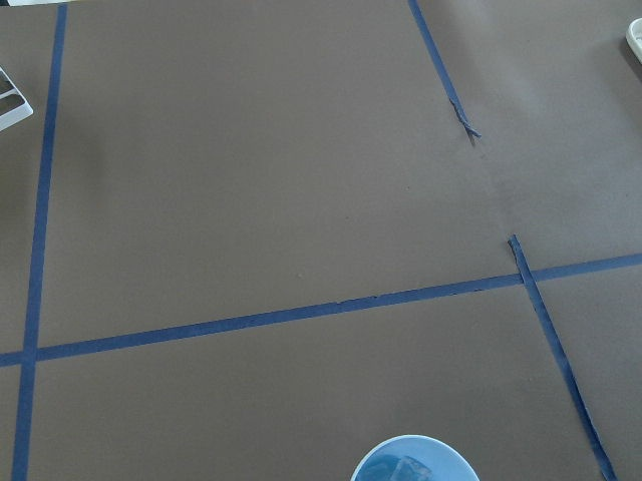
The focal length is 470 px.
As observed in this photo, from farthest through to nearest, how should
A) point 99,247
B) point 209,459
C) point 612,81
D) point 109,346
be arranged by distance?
1. point 612,81
2. point 99,247
3. point 109,346
4. point 209,459

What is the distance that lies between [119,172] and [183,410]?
0.219 meters

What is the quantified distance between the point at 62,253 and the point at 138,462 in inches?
7.02

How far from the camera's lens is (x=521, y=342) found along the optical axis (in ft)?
1.229

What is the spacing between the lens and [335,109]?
473mm

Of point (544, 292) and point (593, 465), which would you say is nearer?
point (593, 465)

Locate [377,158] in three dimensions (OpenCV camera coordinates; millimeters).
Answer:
(54, -81, 448)

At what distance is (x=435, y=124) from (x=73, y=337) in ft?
1.241

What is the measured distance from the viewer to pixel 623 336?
38.3 cm

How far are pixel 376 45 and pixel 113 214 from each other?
33.1cm

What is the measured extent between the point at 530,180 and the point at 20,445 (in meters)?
0.471

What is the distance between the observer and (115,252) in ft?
1.264

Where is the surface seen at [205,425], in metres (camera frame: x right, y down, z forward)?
(-0.082, 0.129, 0.331)

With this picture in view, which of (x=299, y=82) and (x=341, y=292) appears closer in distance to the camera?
(x=341, y=292)

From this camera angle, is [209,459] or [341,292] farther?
[341,292]

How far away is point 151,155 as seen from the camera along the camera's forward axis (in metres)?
0.431

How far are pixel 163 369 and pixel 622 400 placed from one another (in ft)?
1.153

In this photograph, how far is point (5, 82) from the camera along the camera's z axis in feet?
1.468

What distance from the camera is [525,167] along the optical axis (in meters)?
0.456

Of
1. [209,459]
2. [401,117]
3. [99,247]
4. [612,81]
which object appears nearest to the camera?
[209,459]

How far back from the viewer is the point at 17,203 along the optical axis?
1.307 ft

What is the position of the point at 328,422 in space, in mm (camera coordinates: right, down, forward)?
(5, 130, 338)

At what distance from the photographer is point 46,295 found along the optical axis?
0.364 meters
